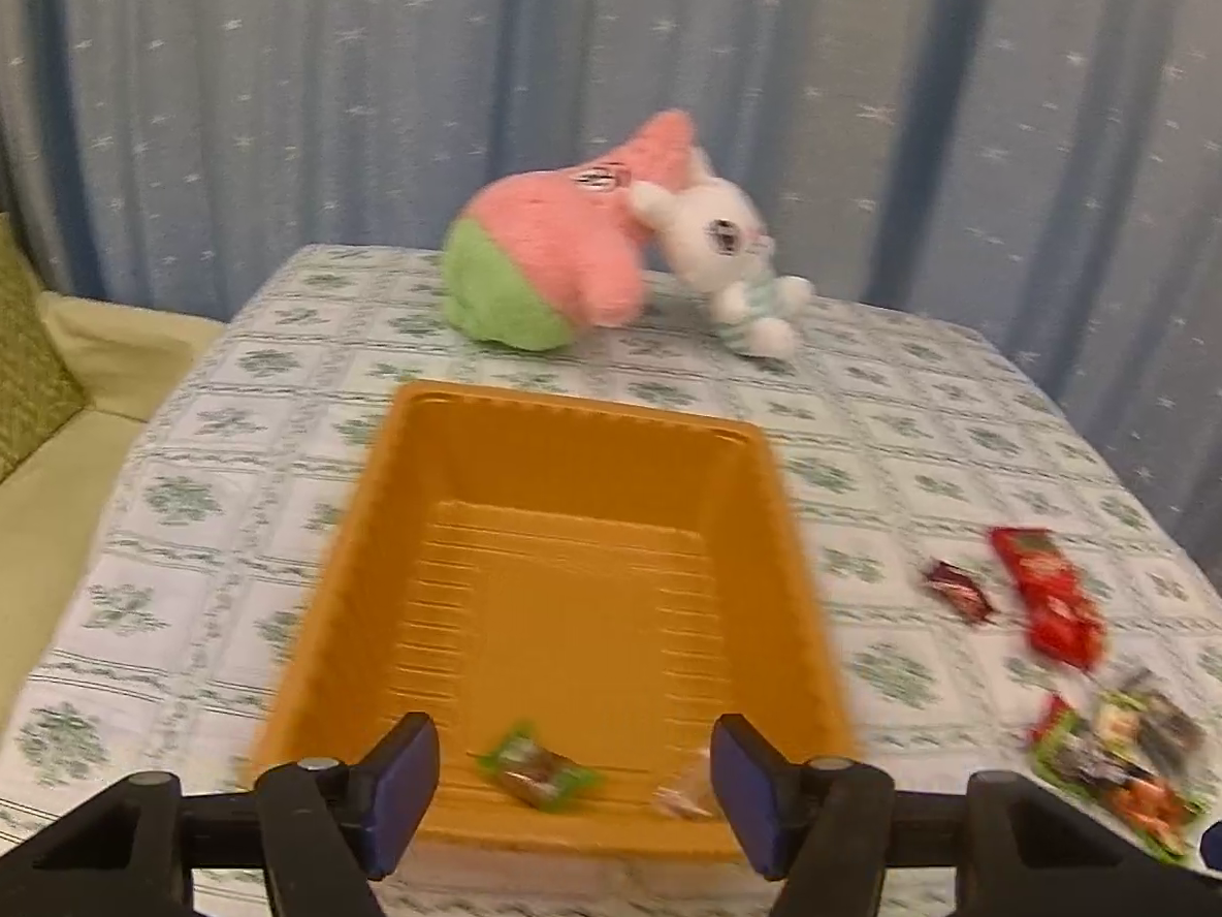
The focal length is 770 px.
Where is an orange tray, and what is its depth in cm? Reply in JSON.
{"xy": [596, 571], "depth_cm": 41.2}
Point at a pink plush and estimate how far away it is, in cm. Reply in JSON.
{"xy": [567, 226], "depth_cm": 52.8}
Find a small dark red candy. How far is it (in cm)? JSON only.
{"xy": [945, 580], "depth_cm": 42.5}
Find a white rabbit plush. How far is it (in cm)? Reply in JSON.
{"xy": [710, 230], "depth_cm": 55.8}
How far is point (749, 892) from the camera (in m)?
0.279
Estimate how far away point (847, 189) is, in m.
0.726
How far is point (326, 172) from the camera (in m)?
0.891
